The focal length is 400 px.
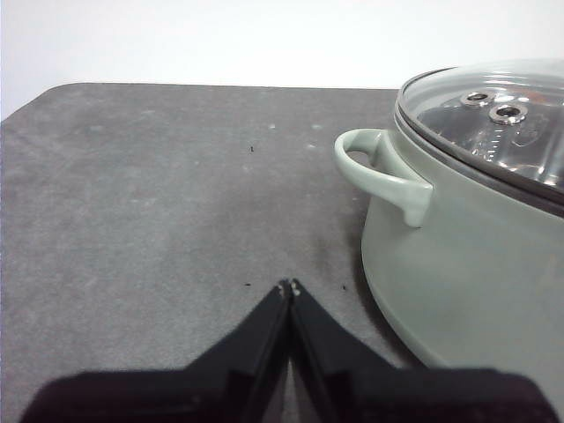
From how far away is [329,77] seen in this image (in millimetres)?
742

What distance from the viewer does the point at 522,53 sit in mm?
743

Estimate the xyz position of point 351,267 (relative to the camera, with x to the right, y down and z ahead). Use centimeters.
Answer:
(5.0, 4.4, 32.0)

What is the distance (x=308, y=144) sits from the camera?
0.517 m

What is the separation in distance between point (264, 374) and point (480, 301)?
137 millimetres

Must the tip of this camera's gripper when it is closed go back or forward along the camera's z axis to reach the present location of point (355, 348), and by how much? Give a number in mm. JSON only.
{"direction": "back", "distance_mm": 46}

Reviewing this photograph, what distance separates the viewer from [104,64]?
69.8cm

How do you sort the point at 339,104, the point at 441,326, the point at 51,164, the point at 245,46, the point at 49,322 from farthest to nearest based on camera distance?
the point at 245,46, the point at 339,104, the point at 51,164, the point at 49,322, the point at 441,326

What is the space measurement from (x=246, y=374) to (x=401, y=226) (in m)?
0.163

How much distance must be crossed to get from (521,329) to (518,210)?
0.055m

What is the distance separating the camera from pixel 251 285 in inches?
11.79

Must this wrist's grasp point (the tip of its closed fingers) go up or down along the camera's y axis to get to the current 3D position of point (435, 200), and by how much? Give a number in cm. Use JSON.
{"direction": "up", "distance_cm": 3.2}

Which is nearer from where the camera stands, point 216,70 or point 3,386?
point 3,386

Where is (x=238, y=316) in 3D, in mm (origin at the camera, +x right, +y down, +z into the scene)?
(-34, 72, 274)

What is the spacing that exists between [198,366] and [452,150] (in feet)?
0.494

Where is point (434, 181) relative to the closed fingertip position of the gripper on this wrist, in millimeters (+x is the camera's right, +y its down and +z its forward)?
(69, -41, 56)

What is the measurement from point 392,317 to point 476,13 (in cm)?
66.8

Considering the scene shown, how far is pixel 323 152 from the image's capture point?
0.497m

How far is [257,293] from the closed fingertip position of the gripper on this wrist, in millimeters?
166

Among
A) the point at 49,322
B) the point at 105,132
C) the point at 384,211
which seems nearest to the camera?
the point at 384,211

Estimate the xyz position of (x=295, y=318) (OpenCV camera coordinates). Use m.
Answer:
(0.002, 0.028, 0.103)

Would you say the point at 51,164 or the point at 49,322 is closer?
the point at 49,322

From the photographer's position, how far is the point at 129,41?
26.79 inches

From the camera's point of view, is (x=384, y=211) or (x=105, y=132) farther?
(x=105, y=132)

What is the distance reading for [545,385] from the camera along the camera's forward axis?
0.579 ft

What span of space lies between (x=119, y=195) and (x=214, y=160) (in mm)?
117

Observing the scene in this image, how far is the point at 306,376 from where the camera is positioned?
9.1 cm
